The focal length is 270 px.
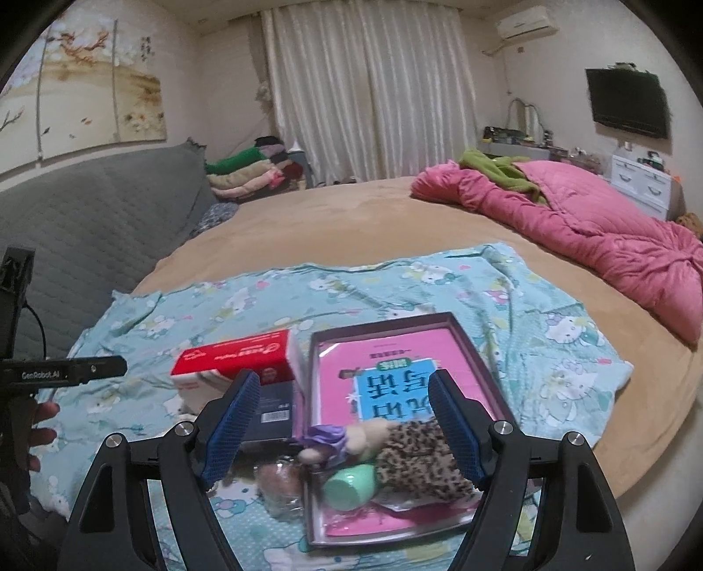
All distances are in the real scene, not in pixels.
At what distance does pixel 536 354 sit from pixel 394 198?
40.59 inches

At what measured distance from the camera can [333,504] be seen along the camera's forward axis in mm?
200

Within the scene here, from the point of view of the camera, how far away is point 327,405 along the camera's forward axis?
32.7 cm

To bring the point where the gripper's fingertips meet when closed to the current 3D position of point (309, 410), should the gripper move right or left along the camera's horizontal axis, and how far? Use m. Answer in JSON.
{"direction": "left", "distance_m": 0.046}

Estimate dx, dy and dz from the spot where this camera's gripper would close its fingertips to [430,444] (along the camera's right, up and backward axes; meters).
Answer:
(0.072, -0.089, -0.076)

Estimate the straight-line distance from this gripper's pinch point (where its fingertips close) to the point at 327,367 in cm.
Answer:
26.0

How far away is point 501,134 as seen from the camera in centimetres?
235.1

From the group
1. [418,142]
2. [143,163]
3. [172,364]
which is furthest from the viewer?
[418,142]

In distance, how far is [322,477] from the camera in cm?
21.3

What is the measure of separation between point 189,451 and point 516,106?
156.03 inches

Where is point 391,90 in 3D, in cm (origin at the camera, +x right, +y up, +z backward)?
(46.3, 219.5, -218.2)

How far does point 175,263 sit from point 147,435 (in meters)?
0.798

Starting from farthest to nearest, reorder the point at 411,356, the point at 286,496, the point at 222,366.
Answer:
1. the point at 411,356
2. the point at 222,366
3. the point at 286,496

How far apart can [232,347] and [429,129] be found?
3071mm

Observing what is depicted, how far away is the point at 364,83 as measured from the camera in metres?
2.126

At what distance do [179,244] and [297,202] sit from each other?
0.682m

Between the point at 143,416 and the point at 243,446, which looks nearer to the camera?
the point at 243,446

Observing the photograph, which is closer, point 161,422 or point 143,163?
point 161,422

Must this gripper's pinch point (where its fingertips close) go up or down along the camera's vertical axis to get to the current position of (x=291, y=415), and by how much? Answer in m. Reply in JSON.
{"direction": "down", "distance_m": 0.080}

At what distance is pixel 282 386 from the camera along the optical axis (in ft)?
0.936

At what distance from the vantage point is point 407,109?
2310 millimetres

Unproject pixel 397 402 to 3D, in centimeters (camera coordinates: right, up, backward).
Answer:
(6.2, -12.6, -31.4)

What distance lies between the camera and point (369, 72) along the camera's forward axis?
205.6cm

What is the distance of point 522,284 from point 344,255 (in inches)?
17.70

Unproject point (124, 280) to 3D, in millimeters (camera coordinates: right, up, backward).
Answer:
(-836, 78, -763)

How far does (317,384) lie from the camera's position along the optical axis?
1.165 feet

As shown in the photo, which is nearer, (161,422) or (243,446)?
(243,446)
